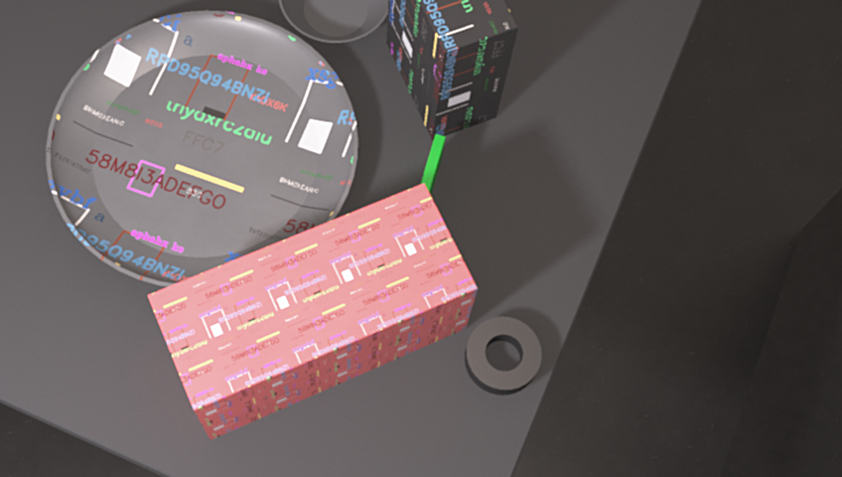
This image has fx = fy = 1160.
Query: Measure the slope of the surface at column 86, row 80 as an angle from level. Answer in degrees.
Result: 36
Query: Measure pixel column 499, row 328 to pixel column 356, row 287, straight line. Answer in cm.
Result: 15.0
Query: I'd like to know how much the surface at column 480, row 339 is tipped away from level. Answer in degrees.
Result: 0
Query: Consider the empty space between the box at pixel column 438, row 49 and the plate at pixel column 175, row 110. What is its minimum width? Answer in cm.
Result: 6.0
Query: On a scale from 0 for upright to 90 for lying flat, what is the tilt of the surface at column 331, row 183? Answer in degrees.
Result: 62
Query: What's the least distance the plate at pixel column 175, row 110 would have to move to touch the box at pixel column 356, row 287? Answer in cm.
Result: 0.8
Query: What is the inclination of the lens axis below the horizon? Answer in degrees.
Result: 68
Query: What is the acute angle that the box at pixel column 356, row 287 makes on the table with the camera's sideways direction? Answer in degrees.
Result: 25
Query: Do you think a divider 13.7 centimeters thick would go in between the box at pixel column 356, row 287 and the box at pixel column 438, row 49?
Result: no
